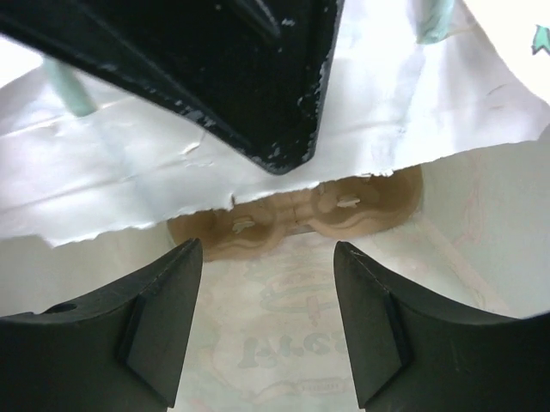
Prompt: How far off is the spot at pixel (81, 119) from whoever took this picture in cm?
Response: 8 cm.

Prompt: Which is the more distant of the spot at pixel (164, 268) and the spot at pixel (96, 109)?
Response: The spot at pixel (164, 268).

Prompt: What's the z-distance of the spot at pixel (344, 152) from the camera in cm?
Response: 9 cm.

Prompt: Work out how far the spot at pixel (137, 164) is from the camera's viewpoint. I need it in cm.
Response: 9 cm.

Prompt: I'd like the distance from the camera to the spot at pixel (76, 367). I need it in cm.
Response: 6 cm.

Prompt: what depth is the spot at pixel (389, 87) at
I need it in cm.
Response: 8 cm.

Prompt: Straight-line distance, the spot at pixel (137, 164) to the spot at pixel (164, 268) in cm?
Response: 3 cm.

